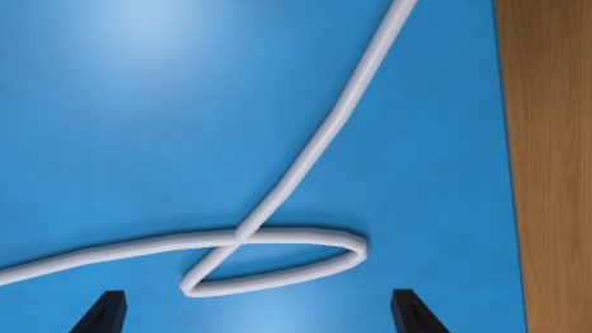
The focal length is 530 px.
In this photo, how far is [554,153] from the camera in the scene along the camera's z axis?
1252 mm

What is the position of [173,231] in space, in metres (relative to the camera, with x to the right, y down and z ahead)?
(-0.055, 0.029, 0.239)

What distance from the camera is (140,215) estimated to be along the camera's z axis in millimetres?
233

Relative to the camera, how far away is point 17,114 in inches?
7.83

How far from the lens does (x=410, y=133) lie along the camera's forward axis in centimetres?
21.3

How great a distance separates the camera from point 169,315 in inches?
10.85

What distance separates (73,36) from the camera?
0.181 m

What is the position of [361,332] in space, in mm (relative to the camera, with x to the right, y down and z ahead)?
(35, 88, 289)

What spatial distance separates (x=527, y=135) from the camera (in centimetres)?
121.8

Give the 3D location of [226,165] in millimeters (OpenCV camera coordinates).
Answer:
(-29, 0, 218)

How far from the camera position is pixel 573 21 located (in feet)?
3.469

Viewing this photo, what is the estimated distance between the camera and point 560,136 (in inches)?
48.21

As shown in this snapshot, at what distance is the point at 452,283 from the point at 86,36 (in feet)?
0.659
